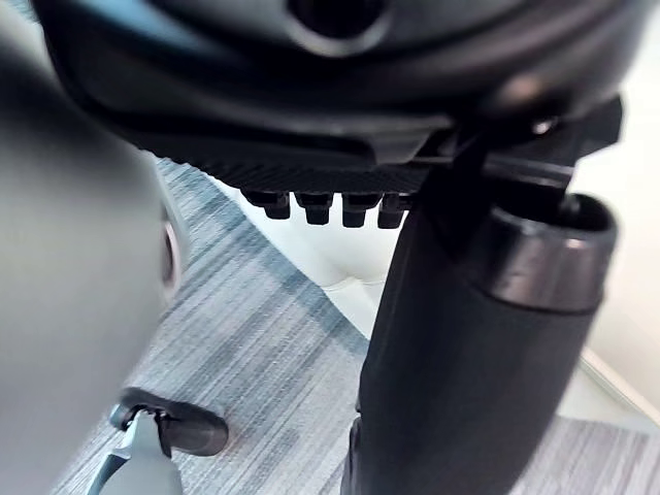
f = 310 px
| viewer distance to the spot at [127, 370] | 13.2 cm |
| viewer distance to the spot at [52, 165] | 7.5 cm |
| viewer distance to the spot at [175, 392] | 51.8 cm |
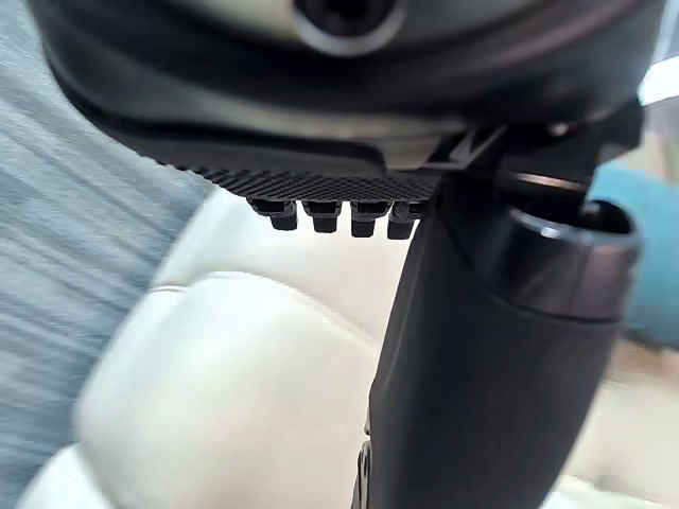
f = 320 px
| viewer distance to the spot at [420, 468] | 6.5 cm |
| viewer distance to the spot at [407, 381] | 6.5 cm |
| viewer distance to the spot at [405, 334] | 6.6 cm |
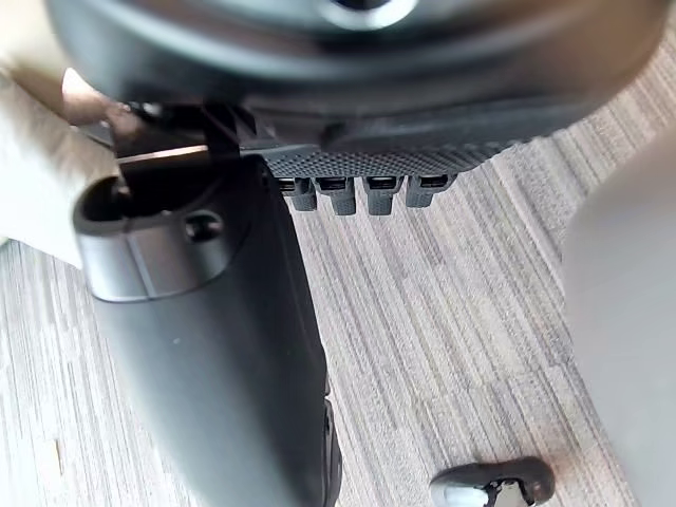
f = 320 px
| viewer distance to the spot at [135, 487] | 79.5 cm |
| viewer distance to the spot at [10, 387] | 106.0 cm |
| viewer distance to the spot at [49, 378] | 97.6 cm |
